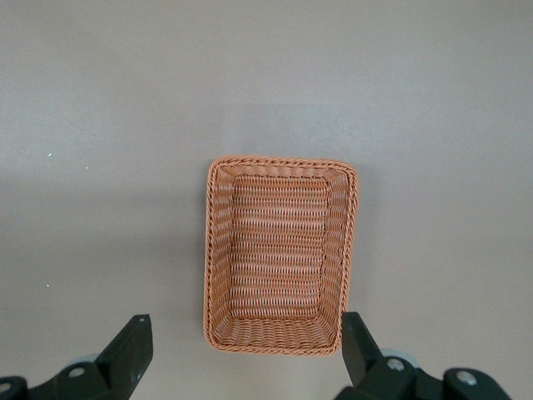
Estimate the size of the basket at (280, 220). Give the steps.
True span ≈ 33.1 cm
Edges: (275, 353), (283, 159)
Span in the image = √((283 − 275)² + (353 − 159)²) = 194 px
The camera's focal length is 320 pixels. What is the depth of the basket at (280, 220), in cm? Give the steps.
Depth = focal length × true span ÷ span in the image = 320 × 33.1 ÷ 194 = 54.6 cm
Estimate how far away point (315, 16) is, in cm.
53.6
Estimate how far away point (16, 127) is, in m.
0.568
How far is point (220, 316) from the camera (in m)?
0.582
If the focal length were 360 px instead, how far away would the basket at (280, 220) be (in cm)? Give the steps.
Depth = focal length × true span ÷ span in the image = 360 × 33.1 ÷ 194 = 61.4 cm
